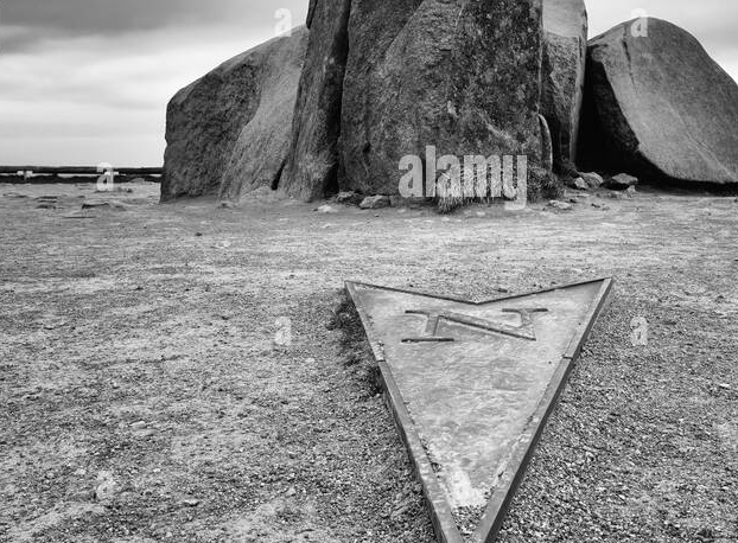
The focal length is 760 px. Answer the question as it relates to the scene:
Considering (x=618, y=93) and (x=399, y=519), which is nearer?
(x=399, y=519)

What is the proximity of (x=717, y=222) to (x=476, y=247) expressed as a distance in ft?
13.3

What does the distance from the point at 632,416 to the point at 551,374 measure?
41 cm

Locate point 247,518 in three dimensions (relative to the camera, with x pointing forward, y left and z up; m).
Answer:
(2.71, 0.40, -0.83)

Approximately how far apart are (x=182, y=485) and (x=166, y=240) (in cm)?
627

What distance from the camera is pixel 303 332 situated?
4750 millimetres

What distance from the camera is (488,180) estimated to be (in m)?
10.7

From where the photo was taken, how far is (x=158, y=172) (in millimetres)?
28297

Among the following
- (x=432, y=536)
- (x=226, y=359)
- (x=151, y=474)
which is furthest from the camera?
(x=226, y=359)

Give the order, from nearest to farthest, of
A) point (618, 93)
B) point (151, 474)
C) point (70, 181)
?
point (151, 474), point (618, 93), point (70, 181)

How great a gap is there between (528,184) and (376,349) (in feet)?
25.6

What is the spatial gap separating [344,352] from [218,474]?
1393 mm

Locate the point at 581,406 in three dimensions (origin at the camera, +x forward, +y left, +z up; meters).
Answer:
(3.44, -0.98, -0.62)

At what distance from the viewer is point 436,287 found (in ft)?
18.5

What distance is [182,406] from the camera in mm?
3714

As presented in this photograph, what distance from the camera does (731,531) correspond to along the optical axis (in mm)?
2434

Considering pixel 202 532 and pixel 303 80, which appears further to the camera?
pixel 303 80

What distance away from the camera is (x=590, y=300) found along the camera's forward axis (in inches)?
181

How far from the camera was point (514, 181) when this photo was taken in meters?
10.9

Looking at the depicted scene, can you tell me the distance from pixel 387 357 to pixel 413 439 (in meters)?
0.95

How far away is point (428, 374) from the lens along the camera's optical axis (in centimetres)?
358

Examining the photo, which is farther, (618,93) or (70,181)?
(70,181)

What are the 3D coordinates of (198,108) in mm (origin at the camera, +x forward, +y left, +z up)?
(16845, 3591, 3542)
